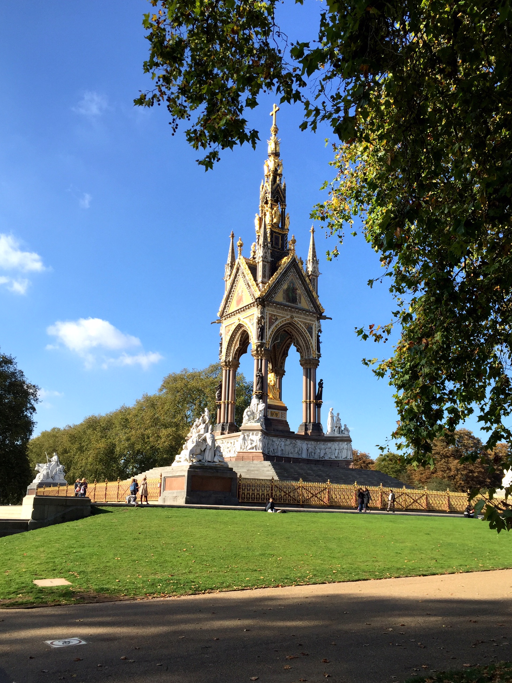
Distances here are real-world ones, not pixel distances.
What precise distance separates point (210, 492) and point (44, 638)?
16.8m

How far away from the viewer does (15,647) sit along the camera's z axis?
6005 mm

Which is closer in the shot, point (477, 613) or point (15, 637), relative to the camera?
point (15, 637)

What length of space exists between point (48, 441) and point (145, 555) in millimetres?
62545

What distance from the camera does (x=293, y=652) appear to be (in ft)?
20.2

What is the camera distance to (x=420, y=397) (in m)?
8.54

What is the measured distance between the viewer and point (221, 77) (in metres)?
8.14

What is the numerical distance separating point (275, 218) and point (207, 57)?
3542 cm

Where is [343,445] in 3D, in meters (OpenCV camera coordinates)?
(5.68, 6.68, 38.31)

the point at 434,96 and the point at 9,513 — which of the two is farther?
the point at 9,513

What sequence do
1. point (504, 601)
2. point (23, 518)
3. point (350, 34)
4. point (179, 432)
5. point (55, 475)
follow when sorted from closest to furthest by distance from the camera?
1. point (350, 34)
2. point (504, 601)
3. point (23, 518)
4. point (55, 475)
5. point (179, 432)

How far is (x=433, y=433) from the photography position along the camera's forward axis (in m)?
8.46

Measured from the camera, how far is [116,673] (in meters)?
5.25

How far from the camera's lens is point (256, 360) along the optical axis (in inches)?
1521

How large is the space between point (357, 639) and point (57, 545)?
8.41m

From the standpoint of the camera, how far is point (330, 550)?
14425mm

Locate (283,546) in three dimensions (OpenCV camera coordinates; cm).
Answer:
(67, 495, 1436)

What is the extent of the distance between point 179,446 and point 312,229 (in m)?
22.9

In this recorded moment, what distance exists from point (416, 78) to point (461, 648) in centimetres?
647

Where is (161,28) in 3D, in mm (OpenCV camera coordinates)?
(-1326, -4376, 8336)

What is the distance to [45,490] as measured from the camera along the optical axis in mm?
31623

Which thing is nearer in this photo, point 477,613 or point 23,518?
point 477,613

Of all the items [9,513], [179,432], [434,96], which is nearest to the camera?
[434,96]
